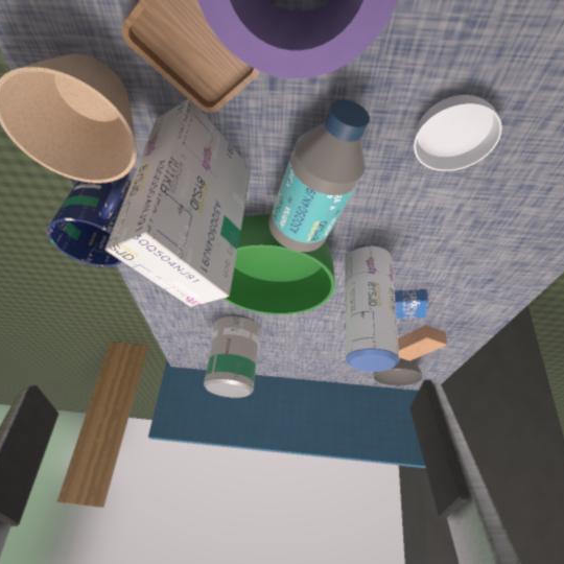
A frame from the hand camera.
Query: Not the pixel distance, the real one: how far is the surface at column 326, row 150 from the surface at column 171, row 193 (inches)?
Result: 4.6in
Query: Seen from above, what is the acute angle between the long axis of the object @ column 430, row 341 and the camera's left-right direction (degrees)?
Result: 63 degrees
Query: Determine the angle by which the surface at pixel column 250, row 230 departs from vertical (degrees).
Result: 8 degrees
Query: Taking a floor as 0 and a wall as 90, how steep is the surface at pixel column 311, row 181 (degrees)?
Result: 26 degrees
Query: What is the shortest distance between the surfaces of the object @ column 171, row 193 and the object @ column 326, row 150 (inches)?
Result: 1.1in
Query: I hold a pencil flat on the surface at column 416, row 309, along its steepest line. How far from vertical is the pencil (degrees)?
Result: 90 degrees
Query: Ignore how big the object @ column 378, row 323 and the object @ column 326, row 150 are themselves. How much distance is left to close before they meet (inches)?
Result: 2.6in
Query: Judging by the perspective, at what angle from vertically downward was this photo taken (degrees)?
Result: 58 degrees
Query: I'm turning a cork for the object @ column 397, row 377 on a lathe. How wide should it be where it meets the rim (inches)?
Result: 3.2in
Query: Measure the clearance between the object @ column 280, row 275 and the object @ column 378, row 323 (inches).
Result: 0.5in
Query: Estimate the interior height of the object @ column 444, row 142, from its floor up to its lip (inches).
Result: 0.5in
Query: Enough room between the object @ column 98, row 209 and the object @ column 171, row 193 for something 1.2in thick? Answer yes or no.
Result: yes
